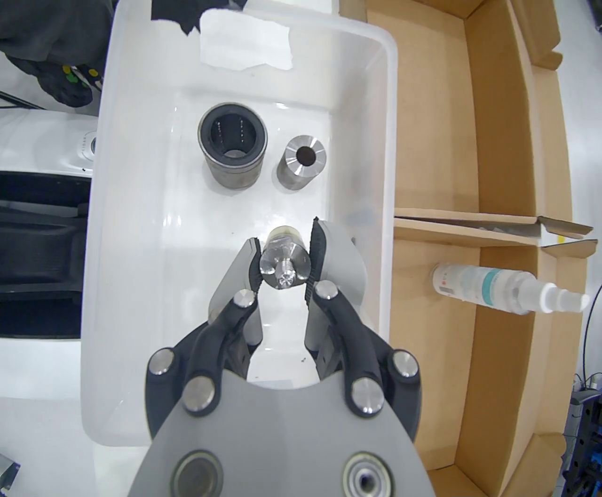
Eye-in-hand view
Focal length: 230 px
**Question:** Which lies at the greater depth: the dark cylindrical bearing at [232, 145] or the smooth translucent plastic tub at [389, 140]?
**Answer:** Between the dark cylindrical bearing at [232, 145] and the smooth translucent plastic tub at [389, 140], the greater distance from the camera belongs to the dark cylindrical bearing.

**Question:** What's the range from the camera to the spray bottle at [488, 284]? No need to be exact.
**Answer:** The picture puts the spray bottle at [488, 284] at a depth of 21 centimetres.

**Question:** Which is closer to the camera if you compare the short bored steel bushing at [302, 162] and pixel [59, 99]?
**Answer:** Checking the short bored steel bushing at [302, 162] against pixel [59, 99], the one with less depth is the short bored steel bushing at [302, 162].

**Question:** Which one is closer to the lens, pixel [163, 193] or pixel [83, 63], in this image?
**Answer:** When pixel [163, 193] and pixel [83, 63] are compared by distance to the camera, the closer is pixel [163, 193].

